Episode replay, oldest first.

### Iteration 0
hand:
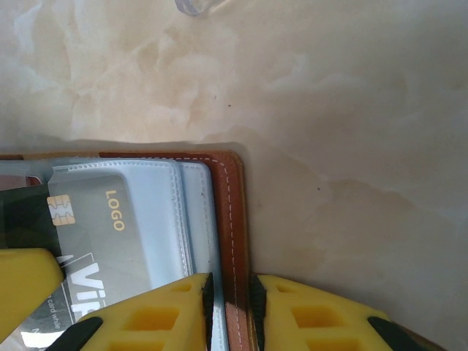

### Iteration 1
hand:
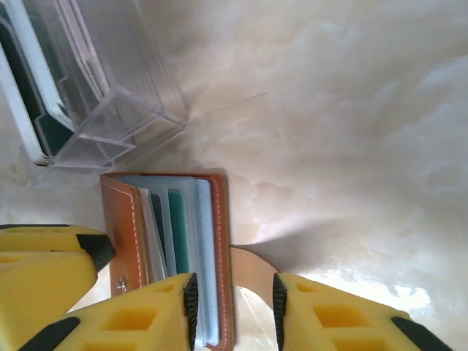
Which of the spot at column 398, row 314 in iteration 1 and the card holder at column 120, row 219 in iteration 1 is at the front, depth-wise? the spot at column 398, row 314 in iteration 1
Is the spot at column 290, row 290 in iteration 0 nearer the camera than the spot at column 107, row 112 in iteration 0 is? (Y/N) Y
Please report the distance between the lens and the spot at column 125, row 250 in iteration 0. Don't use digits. ten centimetres
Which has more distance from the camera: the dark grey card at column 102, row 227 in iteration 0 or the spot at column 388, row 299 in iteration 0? the dark grey card at column 102, row 227 in iteration 0
